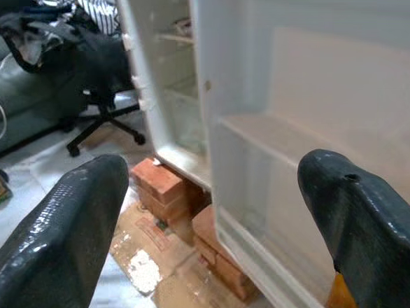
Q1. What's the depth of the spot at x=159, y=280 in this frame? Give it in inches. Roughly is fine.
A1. Roughly 35 in.

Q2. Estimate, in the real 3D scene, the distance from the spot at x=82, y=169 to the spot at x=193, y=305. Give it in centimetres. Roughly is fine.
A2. They're about 86 cm apart.

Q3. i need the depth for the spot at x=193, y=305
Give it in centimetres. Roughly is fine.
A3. That's 82 cm.

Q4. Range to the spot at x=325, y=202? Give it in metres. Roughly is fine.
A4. Roughly 0.08 m.

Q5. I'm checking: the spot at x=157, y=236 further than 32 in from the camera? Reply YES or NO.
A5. YES

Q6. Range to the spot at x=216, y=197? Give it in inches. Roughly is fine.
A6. Close to 22 in.

